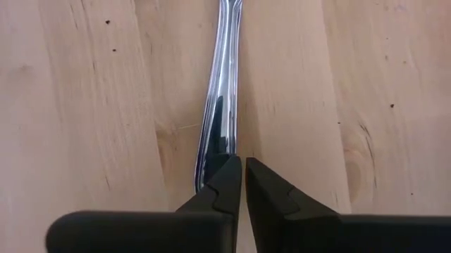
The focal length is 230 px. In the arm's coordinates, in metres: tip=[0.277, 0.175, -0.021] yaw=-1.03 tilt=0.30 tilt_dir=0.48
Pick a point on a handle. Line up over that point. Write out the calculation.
Handle: at (219, 105)
Where the gripper would land: (245, 166)
Error right in the picture ~ -0.012 m
Error up in the picture ~ 0.028 m
Picture right, in the arm's axes = (cos(yaw), sin(yaw)) = (cos(-1.03), sin(-1.03)) = (0.515, -0.857)
Picture up, in the arm's axes = (-sin(yaw), cos(yaw)) = (0.857, 0.515)
Move = error right * picture right + error up * picture up = -0.012 * (0.515, -0.857) + 0.028 * (0.857, 0.515) = (0.018, 0.025) m
New position = tip + move = (0.277, 0.175) + (0.018, 0.025) = (0.295, 0.200) m
Length of the move = sqrt(0.018**2 + 0.025**2) = 0.031 m
Lined up to begin with (within 0.02 m)? 0.031 >= 0.02, so no
